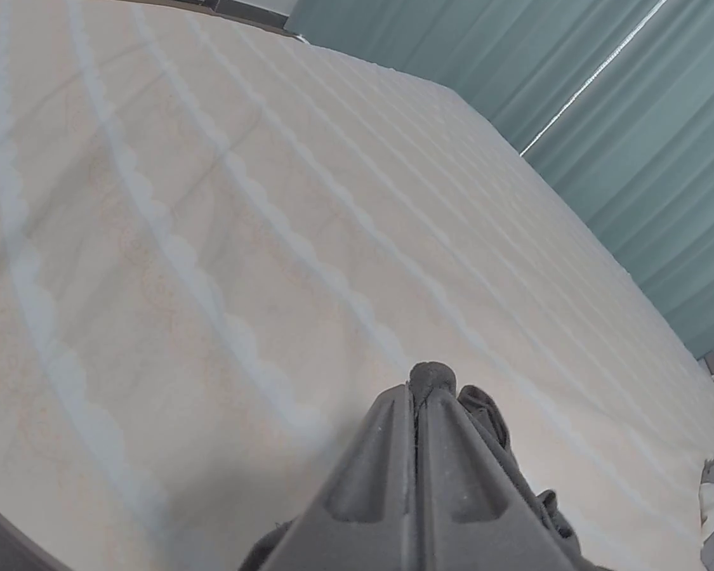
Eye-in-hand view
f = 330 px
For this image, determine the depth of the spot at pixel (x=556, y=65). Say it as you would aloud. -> Nine hundred fifty-seven millimetres.
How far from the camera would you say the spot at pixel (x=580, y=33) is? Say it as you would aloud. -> Eight hundred forty-one millimetres.
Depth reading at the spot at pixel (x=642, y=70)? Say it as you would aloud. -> Seven hundred sixty-three millimetres.
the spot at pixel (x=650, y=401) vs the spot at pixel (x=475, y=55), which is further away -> The spot at pixel (x=475, y=55).
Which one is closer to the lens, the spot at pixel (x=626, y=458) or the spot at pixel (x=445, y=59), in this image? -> The spot at pixel (x=626, y=458).
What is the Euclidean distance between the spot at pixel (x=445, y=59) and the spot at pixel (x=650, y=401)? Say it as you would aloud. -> One thousand four hundred seventy-three millimetres.
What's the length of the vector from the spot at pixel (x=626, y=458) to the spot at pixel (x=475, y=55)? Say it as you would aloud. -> One thousand four hundred eighty-four millimetres.
